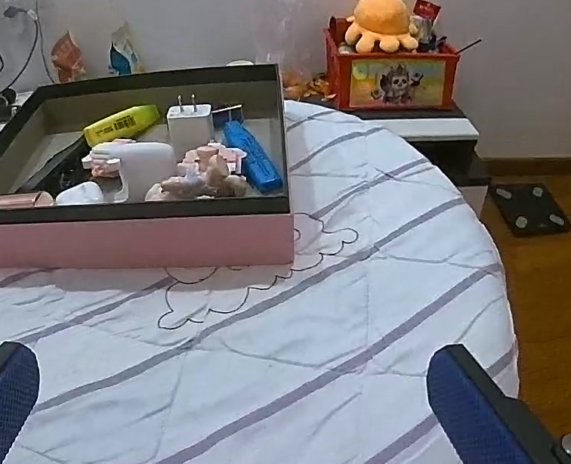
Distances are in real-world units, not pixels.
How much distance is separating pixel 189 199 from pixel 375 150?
21.5 centimetres

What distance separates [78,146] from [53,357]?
0.22 metres

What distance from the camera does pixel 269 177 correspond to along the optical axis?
15.62 inches

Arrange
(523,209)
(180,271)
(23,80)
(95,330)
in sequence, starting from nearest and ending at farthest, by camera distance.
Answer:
(95,330), (180,271), (23,80), (523,209)

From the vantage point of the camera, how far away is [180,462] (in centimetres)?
22.5

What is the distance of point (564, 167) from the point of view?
163.0cm

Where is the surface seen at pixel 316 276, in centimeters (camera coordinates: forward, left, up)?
(32.7, -2.2, -3.1)

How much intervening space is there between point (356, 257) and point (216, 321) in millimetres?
112

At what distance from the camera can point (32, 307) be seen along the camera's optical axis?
0.994ft

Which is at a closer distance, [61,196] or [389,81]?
[61,196]

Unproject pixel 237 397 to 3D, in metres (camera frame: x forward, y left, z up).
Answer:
(0.257, 0.026, -0.095)

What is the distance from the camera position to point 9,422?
0.278 feet

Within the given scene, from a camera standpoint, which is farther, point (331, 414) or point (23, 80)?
point (23, 80)

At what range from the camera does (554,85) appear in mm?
1394

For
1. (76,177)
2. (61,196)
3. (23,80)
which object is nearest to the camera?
(61,196)

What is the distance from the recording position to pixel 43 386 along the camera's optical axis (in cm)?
25.5

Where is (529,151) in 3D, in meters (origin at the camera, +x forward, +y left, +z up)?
(1.573, -0.932, 0.291)

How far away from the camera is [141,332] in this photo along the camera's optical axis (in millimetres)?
292

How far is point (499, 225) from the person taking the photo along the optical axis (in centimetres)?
143.5

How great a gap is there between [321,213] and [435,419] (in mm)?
191

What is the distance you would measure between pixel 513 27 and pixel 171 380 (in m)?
1.47

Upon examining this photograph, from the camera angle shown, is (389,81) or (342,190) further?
(389,81)

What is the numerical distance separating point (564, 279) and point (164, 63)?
4.506 ft
